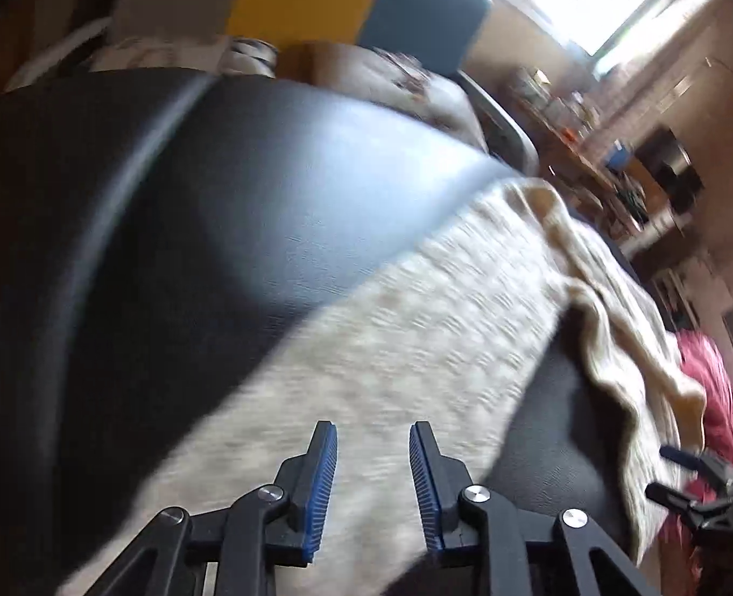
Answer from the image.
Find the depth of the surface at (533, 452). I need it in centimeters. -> Roughly 17.9 centimeters.
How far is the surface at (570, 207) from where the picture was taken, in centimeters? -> Roughly 52.3 centimeters.
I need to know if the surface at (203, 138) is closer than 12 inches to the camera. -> Yes.
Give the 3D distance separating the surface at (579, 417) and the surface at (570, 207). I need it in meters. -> Roughly 0.459 meters.
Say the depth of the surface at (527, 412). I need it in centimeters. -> Roughly 19.5 centimeters.
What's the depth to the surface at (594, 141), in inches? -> Roughly 50.5 inches.
